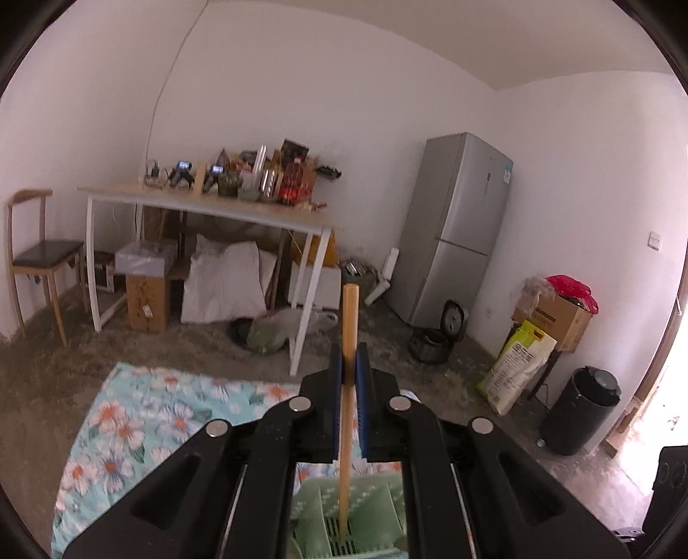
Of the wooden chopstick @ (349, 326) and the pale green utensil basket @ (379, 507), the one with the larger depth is the pale green utensil basket.
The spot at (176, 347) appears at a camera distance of 105.0 cm.
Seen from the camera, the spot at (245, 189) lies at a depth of 108.0 cm.
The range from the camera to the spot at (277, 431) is 6.7 cm.
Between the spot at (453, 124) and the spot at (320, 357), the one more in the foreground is the spot at (320, 357).
